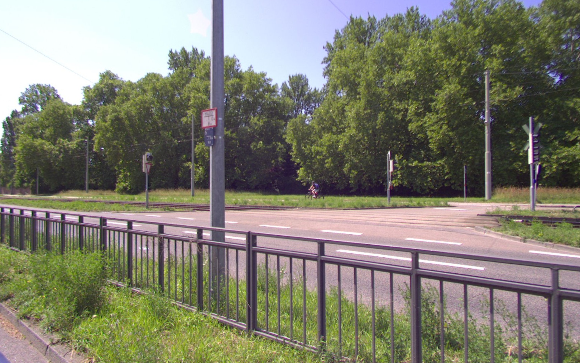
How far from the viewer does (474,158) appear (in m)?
35.0

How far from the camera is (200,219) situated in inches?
675

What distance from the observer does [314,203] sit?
79.4ft

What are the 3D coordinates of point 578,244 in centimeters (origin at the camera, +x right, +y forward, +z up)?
(692, 889, -148)

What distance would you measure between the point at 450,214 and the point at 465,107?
20.2 m

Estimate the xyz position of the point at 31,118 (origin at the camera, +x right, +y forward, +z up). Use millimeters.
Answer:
(-56009, 75268, 13346)

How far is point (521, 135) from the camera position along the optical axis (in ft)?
117

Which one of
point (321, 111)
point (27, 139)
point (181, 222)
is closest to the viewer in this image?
point (181, 222)

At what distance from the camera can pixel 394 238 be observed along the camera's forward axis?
1052 cm

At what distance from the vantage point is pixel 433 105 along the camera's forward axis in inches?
1484

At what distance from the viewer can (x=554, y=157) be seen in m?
31.5

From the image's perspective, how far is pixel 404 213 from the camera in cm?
1912

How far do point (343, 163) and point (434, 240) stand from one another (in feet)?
120

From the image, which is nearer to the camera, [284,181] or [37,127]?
[284,181]

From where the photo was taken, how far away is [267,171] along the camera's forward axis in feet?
220

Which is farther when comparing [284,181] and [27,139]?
[27,139]

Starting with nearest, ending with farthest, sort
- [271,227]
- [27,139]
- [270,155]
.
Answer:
[271,227]
[270,155]
[27,139]

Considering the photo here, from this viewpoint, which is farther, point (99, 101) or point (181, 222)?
point (99, 101)

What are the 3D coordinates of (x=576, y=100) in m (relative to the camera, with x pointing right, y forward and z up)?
(26.88, 34.51, 7.34)

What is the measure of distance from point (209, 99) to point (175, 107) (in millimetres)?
67585

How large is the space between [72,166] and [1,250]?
72852 millimetres

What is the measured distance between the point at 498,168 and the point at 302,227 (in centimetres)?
2978

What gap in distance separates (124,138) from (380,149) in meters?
40.8
